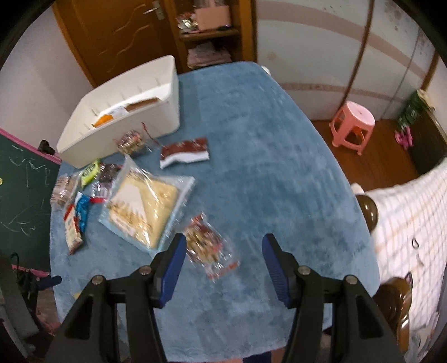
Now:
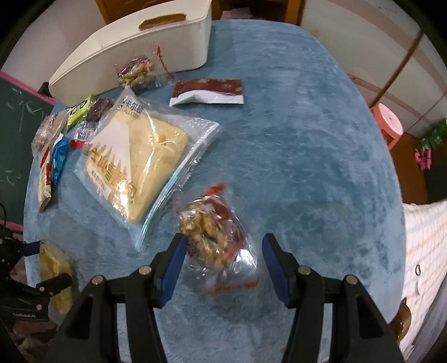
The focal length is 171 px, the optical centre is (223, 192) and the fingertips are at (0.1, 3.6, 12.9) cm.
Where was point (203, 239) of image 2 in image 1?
[198, 244]
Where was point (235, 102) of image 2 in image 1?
[203, 158]
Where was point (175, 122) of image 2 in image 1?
[167, 181]
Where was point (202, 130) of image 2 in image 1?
[185, 184]
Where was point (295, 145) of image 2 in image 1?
[247, 179]
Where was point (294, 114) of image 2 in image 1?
[245, 155]
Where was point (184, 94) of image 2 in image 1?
[168, 157]
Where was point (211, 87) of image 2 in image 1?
[186, 149]
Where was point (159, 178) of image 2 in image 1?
[164, 218]
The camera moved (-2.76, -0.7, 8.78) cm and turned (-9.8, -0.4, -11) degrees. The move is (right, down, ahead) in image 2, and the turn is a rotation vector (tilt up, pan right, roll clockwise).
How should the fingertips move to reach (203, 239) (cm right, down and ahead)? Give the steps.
Same point in image 1: (198, 244)
Lens distortion: too large to triangulate
Depth by eye ≈ 11.3 cm
Right of the camera = (x - centre x) · depth / focal length = (203 - 223) · 11.3 / 171 = -1.3 cm
Down from the camera = (y - centre y) · depth / focal length = (239 - 192) · 11.3 / 171 = 3.1 cm
Offset = (right, down, depth) - fingertips = (-1.3, 3.1, 11.3) - (0.1, 3.6, 12.9) = (-1.4, -0.5, -1.6) cm
Would the fingertips close on that exact spot? yes
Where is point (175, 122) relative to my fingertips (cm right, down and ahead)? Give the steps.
Same point in image 1: (167, 181)
Lens distortion: too large to triangulate
Depth by eye ≈ 14.0 cm
Right of the camera ≈ -4.4 cm
Down from the camera ≈ -6.3 cm
Offset = (right, down, depth) - fingertips = (-4.4, -6.3, 14.0) - (0.1, 3.6, 12.9) = (-4.5, -9.9, 1.1) cm
Would the fingertips close on that exact spot? no
